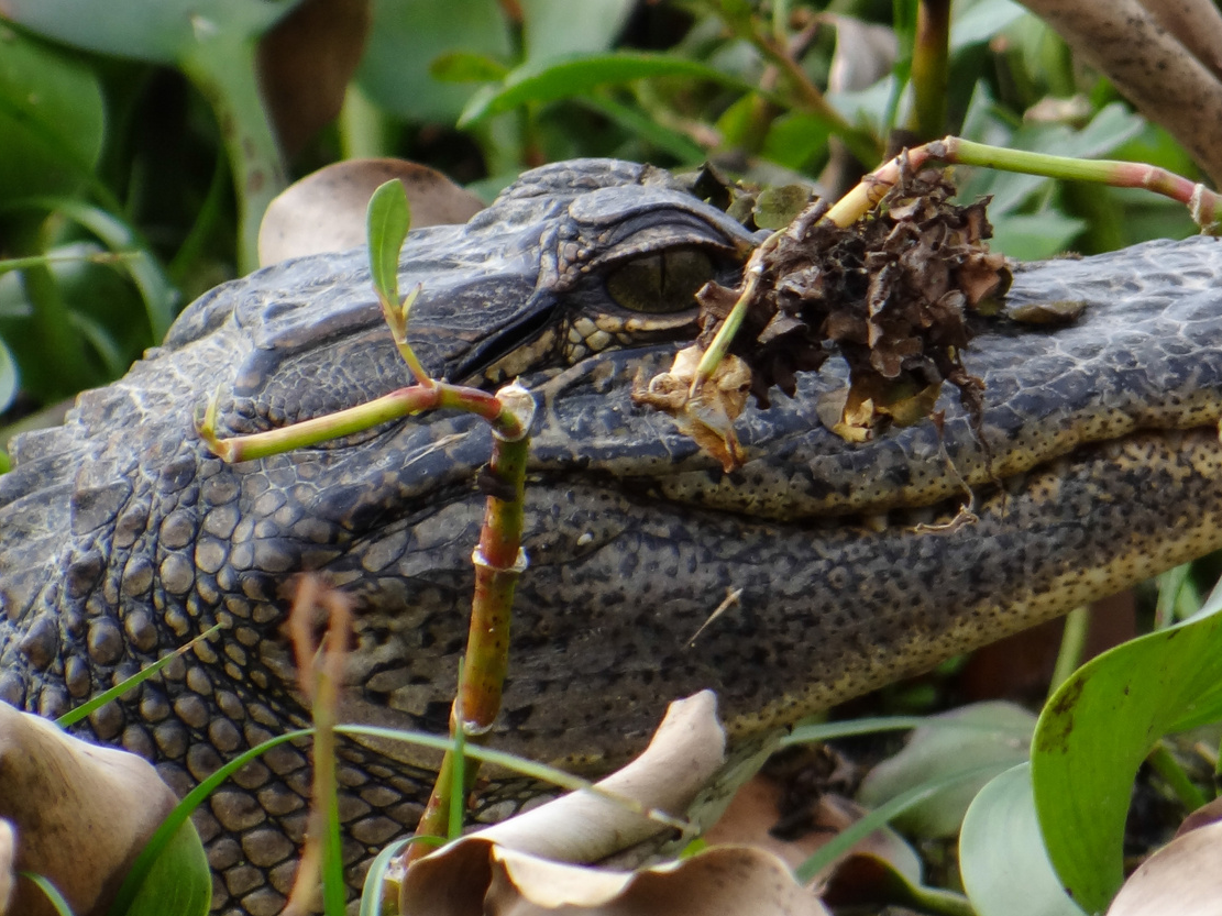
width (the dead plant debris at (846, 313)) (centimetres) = 5.4
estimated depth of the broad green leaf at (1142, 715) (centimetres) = 48.8
